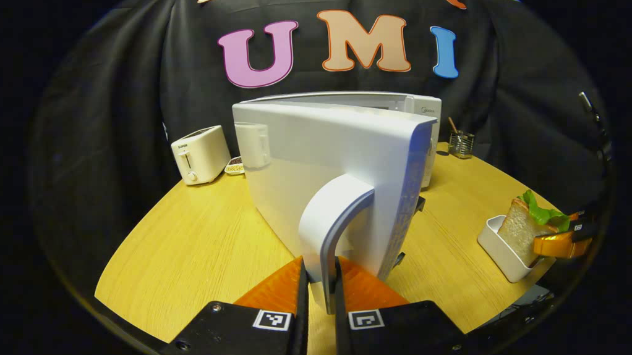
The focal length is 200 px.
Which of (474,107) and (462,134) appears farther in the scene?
(474,107)

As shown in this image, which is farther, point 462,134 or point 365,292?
point 462,134

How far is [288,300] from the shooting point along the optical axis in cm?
8.4

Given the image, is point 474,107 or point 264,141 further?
point 474,107

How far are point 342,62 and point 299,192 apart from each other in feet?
2.06

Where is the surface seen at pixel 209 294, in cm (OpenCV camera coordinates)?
(-15.0, 18.7, 20.0)

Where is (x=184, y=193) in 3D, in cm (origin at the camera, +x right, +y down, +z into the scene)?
(-37.8, 5.4, 47.5)

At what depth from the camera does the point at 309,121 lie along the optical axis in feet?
0.42

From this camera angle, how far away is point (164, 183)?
62.9 centimetres

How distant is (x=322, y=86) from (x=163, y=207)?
2.174 feet

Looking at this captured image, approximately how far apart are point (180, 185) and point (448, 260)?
715mm

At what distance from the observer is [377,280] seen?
4.05 inches

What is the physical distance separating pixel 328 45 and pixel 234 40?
350mm

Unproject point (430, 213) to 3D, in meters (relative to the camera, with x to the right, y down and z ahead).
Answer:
(0.231, 0.084, 0.347)

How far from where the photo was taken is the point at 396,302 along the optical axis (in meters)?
0.08

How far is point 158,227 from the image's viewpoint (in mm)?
329

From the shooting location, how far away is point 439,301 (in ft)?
0.55

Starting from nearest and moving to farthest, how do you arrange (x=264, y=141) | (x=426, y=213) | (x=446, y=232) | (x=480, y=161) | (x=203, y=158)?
(x=264, y=141), (x=446, y=232), (x=426, y=213), (x=203, y=158), (x=480, y=161)

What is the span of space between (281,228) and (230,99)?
61.5 centimetres

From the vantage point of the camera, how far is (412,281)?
0.694 feet

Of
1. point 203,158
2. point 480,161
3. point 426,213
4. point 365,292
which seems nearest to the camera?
point 365,292

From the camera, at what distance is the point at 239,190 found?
0.48 metres

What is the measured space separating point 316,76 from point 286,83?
110 mm
